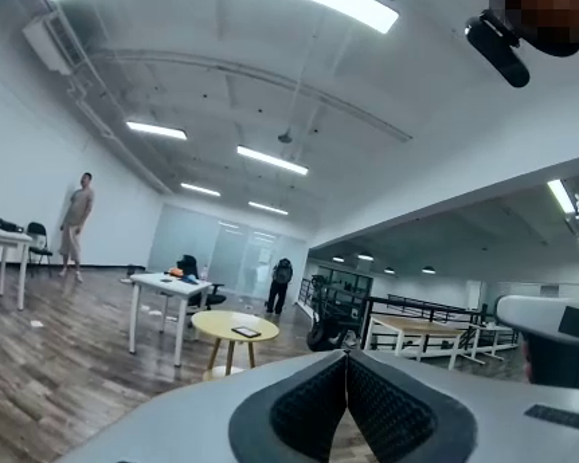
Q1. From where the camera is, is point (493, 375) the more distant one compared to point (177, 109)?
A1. No

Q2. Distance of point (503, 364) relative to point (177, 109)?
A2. As the crow flies, point (177, 109) to point (503, 364) is 8.65 m.

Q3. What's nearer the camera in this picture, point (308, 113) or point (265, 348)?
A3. Looking at point (308, 113) and point (265, 348), the camera sits closer to point (265, 348).

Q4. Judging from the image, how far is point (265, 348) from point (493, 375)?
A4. A string stretched from point (265, 348) to point (493, 375) would measure 3.90 m.

